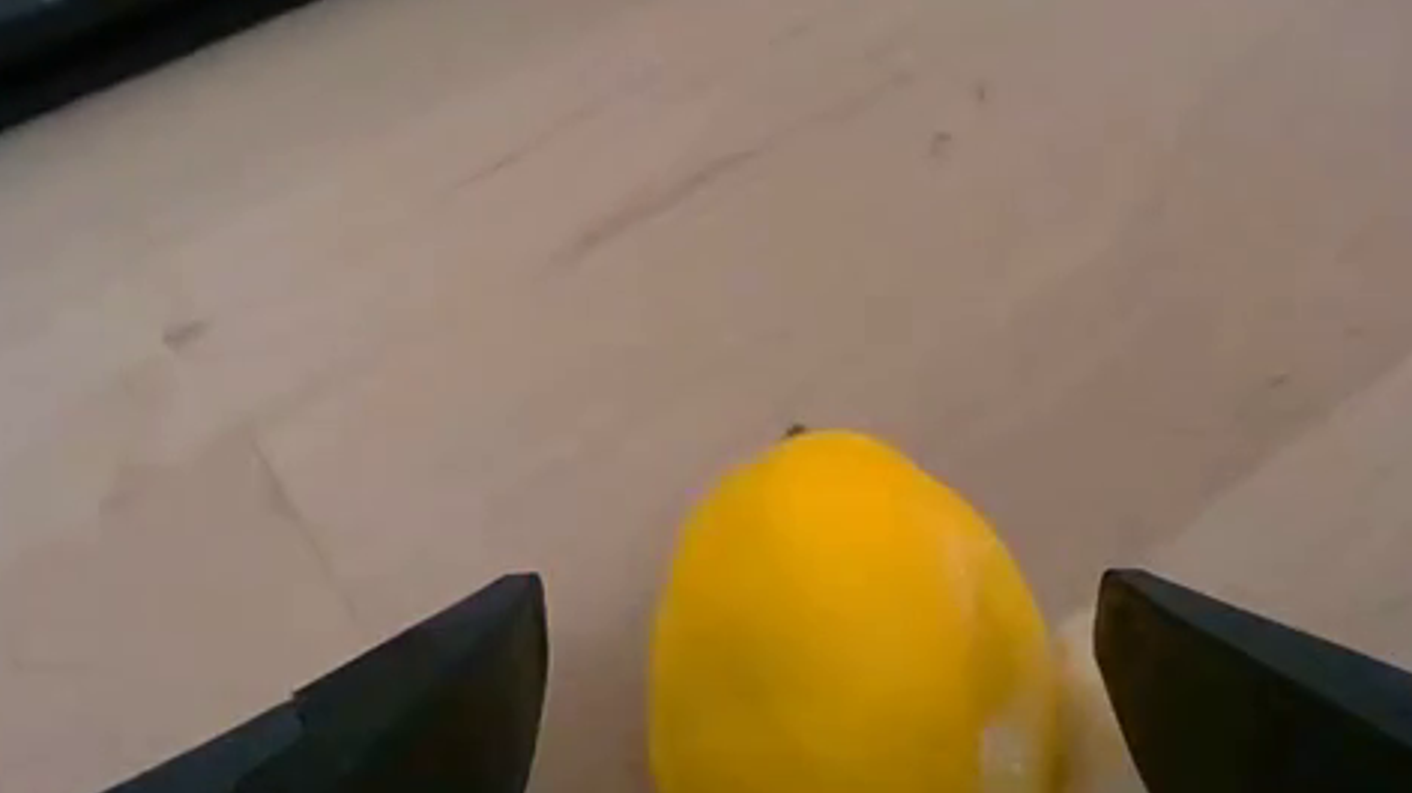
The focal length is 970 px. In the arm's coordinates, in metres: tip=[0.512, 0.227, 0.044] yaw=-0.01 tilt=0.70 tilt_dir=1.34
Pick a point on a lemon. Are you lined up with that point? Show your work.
Lemon: at (857, 698)
Where the gripper would land if it went straight down: (818, 631)
Gap right in the image ≈ 0.002 m
Gap up in the image ≈ -0.008 m
Image right, in the arm's axes = (cos(yaw), sin(yaw)) = (cos(-0.01), sin(-0.01)) = (1.000, -0.010)
Image up, in the arm's axes = (-sin(yaw), cos(yaw)) = (0.010, 1.000)
Move = gap right × image right + gap up × image up = 0.002 × (1.000, -0.010) + (-0.008) × (0.010, 1.000) = (0.002, -0.008) m
New position = tip + move = (0.512, 0.227) + (0.002, -0.008) = (0.514, 0.219) m
Distance to move = √(0.002² + (-0.008)²) = 0.008 m
Lined up (within 0.02 m)? 0.008 < 0.02, so yes
